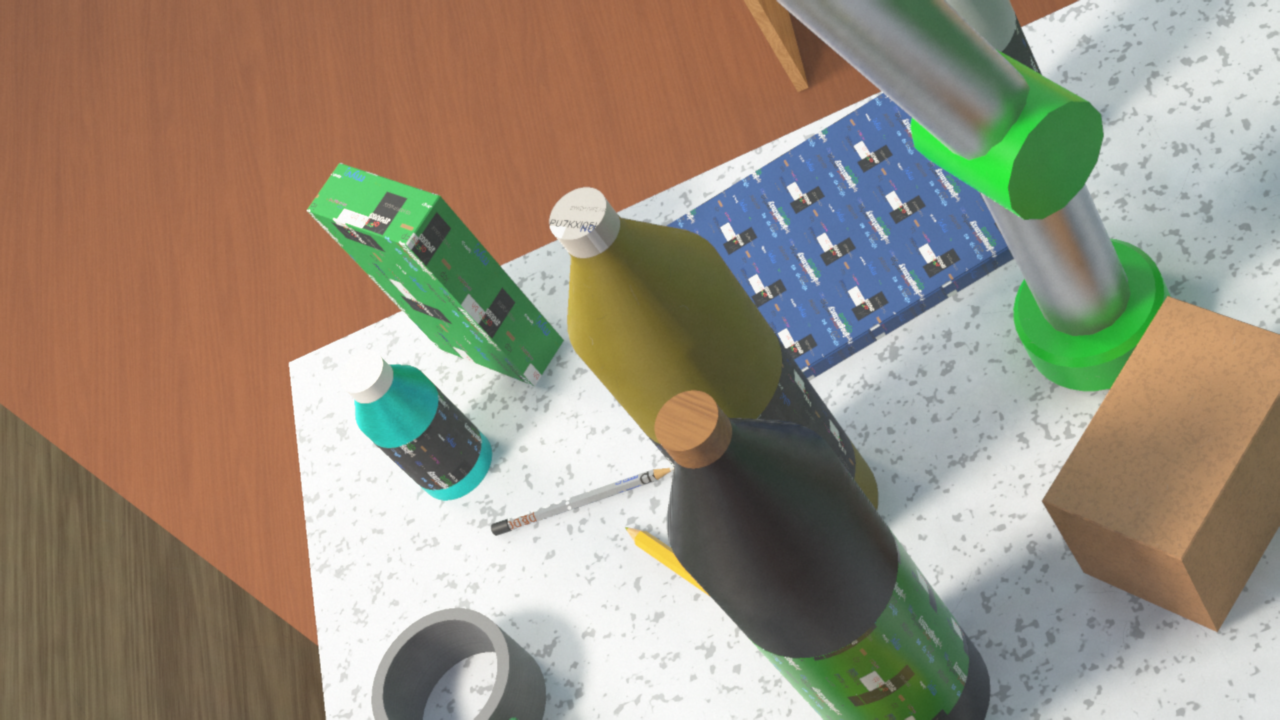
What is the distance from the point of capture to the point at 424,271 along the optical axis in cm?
127.7

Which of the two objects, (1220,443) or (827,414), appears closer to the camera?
(1220,443)

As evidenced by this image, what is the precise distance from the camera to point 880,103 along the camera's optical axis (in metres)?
1.36

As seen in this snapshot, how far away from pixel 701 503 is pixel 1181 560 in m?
0.26

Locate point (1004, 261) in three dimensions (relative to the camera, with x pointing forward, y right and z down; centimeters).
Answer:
(126.7, 22.0, -5.9)

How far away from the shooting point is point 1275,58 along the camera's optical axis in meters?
1.26

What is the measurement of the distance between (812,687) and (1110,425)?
20.6 cm

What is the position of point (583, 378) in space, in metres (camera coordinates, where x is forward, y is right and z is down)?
(1.362, -0.037, 0.012)

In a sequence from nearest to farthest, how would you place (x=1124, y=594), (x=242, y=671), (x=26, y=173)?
(x=1124, y=594) → (x=242, y=671) → (x=26, y=173)

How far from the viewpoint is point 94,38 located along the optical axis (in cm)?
321.6

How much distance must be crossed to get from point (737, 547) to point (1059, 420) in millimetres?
329

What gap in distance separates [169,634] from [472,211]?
118.2 centimetres

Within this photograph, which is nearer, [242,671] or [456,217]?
[456,217]

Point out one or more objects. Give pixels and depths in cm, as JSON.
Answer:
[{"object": "box", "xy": [1179, 466], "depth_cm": 105.2}]

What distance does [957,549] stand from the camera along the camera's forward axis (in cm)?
118.2

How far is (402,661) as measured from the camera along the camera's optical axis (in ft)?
4.12

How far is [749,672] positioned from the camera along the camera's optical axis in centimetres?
119.7

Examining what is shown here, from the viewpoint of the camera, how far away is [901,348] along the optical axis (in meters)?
1.27
